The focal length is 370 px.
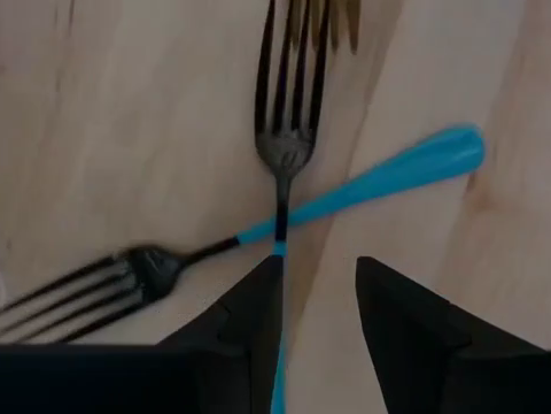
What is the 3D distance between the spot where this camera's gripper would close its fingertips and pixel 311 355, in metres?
0.048

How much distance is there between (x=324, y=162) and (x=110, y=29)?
0.085m

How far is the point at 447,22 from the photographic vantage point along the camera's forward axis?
13.5 cm

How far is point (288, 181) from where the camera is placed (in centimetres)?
13.2

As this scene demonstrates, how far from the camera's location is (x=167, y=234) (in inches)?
5.24

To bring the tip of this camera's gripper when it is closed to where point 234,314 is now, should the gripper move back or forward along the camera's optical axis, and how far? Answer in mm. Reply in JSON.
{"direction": "back", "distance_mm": 40}

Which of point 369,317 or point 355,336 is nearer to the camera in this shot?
point 369,317

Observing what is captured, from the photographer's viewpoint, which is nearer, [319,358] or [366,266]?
[366,266]

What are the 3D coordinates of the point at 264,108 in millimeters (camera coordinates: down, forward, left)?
(-34, 130, 4)

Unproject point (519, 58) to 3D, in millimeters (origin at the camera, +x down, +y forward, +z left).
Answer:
(-57, 138, -94)

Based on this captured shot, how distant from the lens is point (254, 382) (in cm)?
6.3

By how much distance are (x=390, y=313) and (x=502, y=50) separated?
119 millimetres

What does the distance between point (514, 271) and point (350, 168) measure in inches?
3.14

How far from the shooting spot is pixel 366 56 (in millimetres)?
134

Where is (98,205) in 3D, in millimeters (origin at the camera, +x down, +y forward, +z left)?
(-1, 131, 61)

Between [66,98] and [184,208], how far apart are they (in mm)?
54

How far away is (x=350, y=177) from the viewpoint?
13.6 centimetres

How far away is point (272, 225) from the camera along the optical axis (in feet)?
0.437

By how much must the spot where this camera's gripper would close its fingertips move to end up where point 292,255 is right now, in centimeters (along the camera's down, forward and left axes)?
(-0.2, 2.8, 0.8)

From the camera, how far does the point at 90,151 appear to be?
129 mm

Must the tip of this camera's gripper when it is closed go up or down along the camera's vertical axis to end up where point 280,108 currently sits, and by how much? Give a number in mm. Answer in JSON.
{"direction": "up", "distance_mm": 54}

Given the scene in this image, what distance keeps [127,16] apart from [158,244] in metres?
0.078

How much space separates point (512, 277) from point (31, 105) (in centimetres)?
18.8

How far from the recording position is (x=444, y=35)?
0.135m
